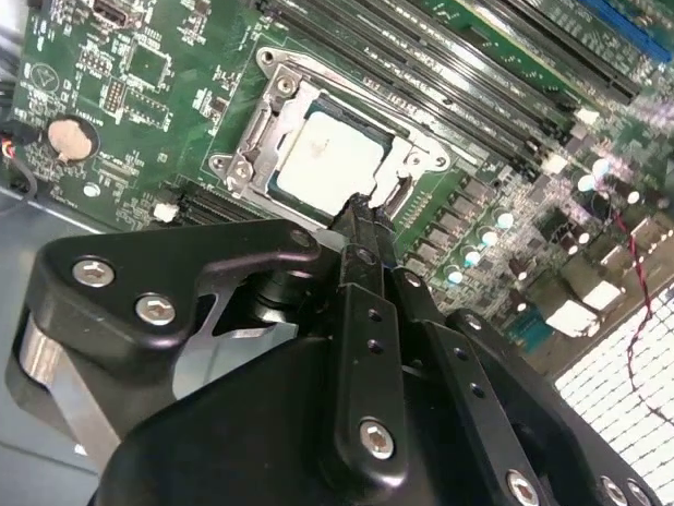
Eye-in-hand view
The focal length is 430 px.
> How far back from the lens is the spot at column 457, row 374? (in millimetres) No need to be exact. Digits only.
85
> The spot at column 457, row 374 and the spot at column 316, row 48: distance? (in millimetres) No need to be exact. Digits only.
153
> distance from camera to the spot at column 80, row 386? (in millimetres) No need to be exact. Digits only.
65
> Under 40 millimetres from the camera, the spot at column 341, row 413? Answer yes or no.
No
